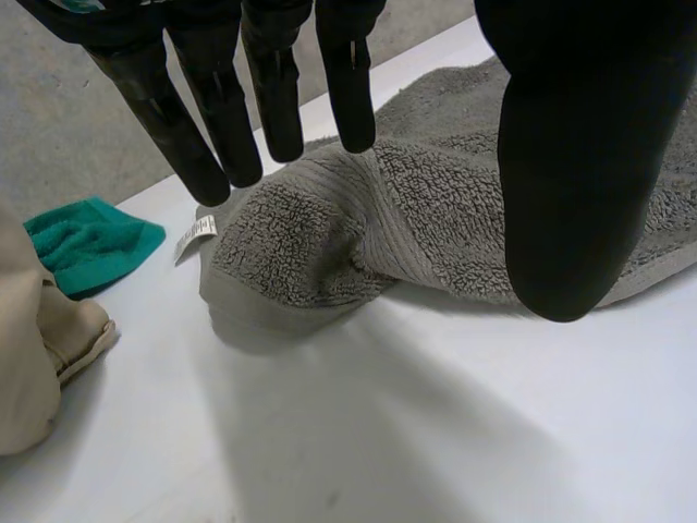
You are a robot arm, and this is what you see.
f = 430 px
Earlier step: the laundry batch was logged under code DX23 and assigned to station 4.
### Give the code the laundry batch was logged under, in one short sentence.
The laundry batch was logged under code DX23.

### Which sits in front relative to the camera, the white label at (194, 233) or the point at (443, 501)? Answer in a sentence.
The closer one is the point at (443, 501).

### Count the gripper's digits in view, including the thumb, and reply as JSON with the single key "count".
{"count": 5}

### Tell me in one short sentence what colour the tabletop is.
The tabletop is white.

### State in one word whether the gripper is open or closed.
Open

